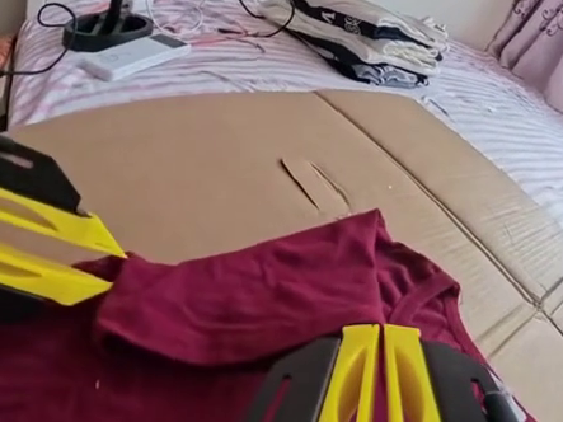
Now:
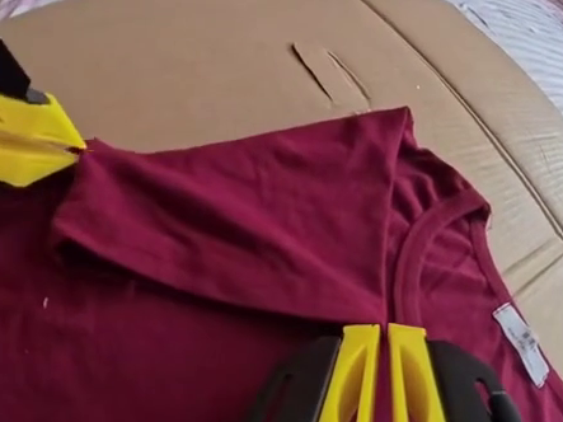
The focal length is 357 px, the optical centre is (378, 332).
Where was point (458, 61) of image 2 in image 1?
[423, 156]
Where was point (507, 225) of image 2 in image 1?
[477, 299]
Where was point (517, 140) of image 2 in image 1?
[481, 220]
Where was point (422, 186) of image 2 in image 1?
[399, 275]
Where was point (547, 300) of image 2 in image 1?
[519, 359]
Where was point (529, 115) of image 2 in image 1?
[490, 194]
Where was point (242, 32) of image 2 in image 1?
[236, 149]
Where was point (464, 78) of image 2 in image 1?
[429, 171]
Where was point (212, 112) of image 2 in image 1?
[220, 225]
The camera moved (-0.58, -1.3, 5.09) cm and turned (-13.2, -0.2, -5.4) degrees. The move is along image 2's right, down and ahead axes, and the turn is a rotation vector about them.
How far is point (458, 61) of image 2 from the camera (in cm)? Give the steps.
Same point in image 1: (423, 156)
Lens distortion: too large to triangulate
Depth by eye ≈ 45.0 cm
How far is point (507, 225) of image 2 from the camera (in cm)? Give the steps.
Same point in image 1: (477, 299)
Lens distortion: too large to triangulate
Depth by eye ≈ 35.2 cm
